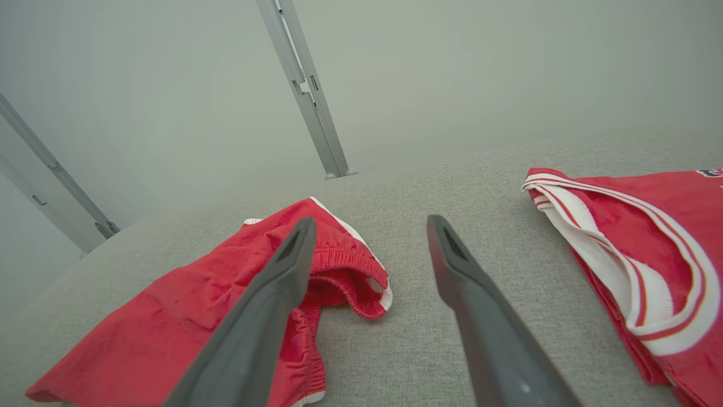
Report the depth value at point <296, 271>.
3.3 in
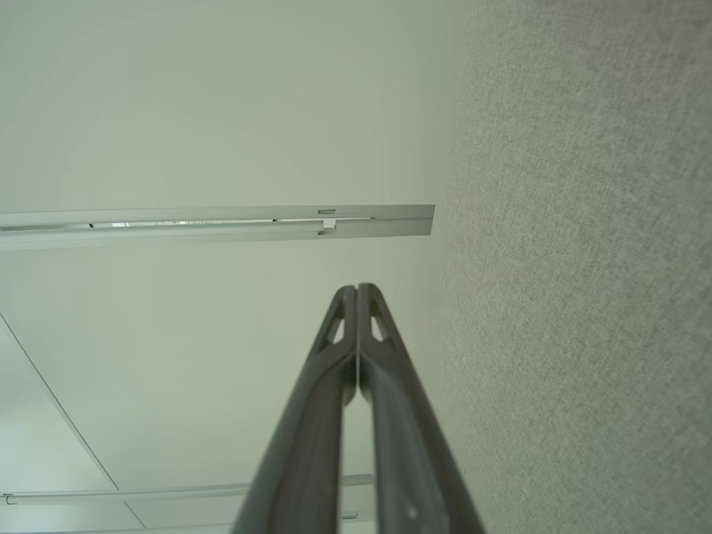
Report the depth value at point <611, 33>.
6.0 in
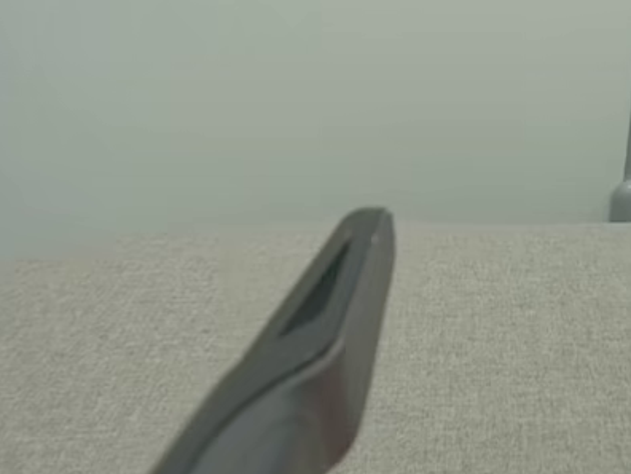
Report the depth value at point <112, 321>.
15.4 in
